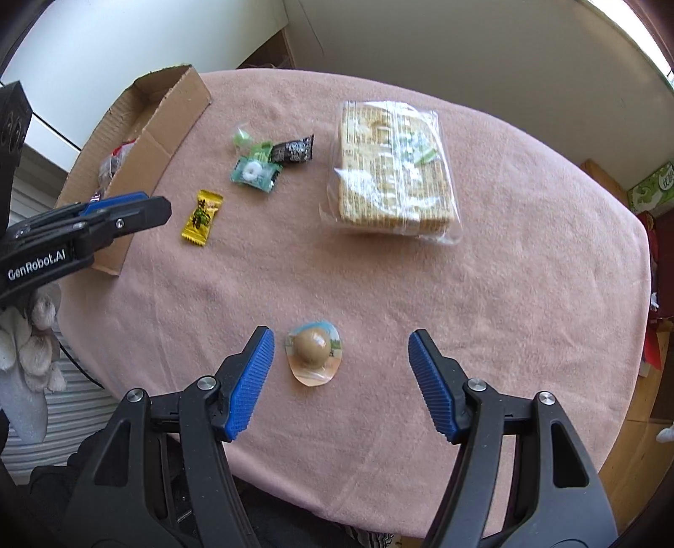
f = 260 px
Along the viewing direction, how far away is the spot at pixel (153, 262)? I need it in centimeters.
around 20 centimeters
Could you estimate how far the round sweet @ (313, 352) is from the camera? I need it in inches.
around 6 inches
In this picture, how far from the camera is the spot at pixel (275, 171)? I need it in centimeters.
around 20 centimeters
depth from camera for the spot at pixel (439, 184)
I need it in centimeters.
around 16 centimeters
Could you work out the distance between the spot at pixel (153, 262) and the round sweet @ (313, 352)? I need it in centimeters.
around 17 centimeters
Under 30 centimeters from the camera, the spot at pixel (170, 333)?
yes
